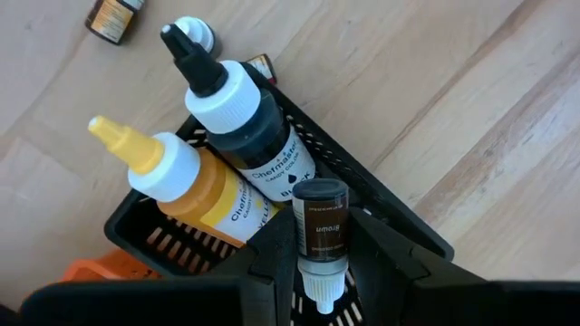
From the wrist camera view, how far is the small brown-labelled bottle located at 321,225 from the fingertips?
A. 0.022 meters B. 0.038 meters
A. 0.022 meters

